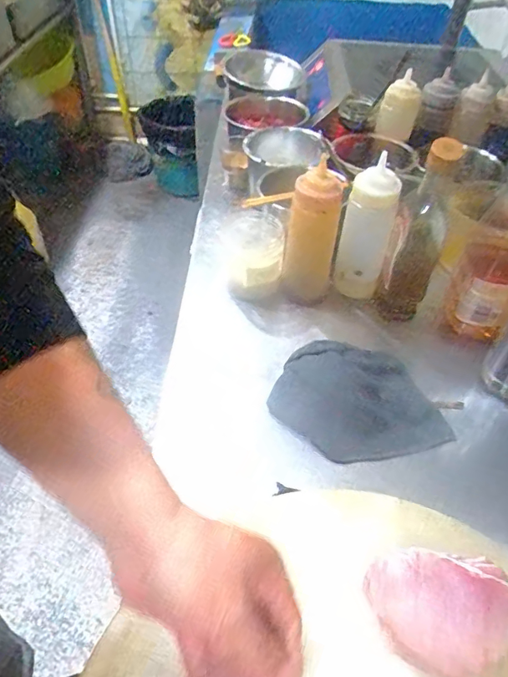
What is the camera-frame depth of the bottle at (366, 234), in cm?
63.9
